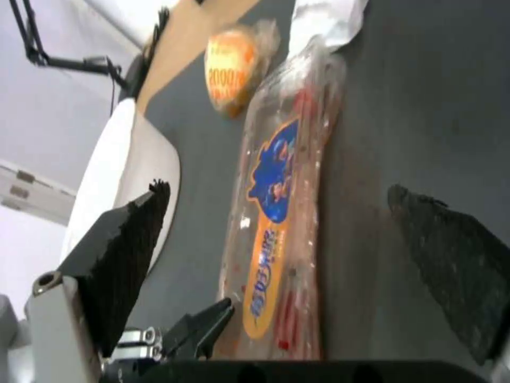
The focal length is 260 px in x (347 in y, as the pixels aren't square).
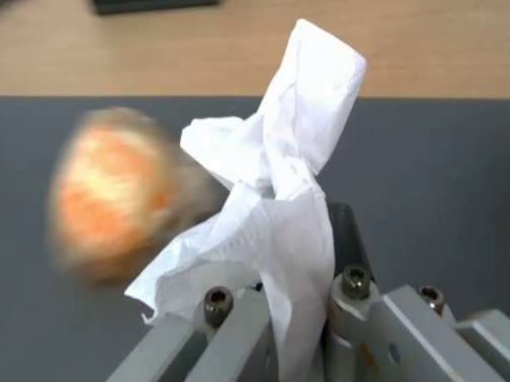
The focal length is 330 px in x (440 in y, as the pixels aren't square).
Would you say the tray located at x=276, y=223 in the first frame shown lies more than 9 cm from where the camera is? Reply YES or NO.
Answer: YES
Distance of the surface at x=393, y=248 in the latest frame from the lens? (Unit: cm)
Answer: 18.3
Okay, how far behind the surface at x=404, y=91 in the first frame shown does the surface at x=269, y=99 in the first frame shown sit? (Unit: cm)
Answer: 5.9
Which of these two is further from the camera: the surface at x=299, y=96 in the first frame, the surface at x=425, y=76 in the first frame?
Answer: surface at x=299, y=96 in the first frame
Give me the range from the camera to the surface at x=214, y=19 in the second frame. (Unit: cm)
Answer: 38.9
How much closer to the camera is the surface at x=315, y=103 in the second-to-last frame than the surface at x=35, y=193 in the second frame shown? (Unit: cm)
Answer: 7.2
